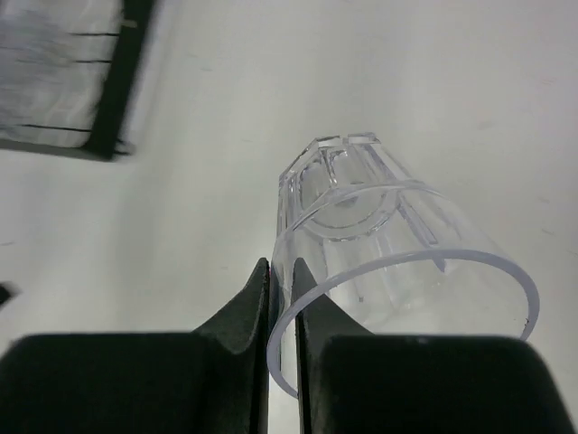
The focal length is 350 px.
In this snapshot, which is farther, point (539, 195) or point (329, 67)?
point (329, 67)

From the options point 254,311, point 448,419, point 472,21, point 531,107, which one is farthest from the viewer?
point 472,21

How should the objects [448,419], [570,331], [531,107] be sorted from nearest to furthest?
[448,419] < [570,331] < [531,107]

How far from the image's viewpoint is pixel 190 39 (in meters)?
0.399

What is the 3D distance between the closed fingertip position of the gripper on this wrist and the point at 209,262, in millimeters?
225

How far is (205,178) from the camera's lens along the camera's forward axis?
371 millimetres

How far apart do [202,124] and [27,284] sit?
0.933ft

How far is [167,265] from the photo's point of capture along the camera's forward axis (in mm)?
370

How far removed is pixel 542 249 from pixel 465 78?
6.37 inches

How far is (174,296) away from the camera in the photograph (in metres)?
0.364

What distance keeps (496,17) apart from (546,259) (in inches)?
8.59

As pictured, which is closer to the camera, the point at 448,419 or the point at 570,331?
the point at 448,419

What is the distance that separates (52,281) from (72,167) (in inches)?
5.33

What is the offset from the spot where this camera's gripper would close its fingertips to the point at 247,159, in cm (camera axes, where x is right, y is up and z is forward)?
(-3.9, 8.0, 21.3)

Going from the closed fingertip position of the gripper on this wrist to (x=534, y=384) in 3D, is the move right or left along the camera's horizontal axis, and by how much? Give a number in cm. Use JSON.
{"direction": "right", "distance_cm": 2.4}

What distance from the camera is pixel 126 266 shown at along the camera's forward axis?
15.07 inches

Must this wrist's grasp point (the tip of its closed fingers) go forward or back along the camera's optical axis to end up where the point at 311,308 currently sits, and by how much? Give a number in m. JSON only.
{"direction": "back", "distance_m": 0.057}

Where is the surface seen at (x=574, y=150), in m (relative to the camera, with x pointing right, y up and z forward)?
(0.236, 0.055, 0.287)

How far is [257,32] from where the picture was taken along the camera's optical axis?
37.7 cm

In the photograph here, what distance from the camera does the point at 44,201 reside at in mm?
424

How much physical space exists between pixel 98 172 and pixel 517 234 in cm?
43.2

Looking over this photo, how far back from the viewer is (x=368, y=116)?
335 mm

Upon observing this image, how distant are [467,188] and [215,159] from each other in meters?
0.244

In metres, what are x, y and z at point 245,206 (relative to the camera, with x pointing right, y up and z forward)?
(-0.042, 0.011, 0.356)

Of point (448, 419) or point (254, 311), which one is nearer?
point (448, 419)

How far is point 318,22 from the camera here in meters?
0.361

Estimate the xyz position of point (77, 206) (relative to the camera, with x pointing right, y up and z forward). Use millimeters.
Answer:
(-246, 13, 410)
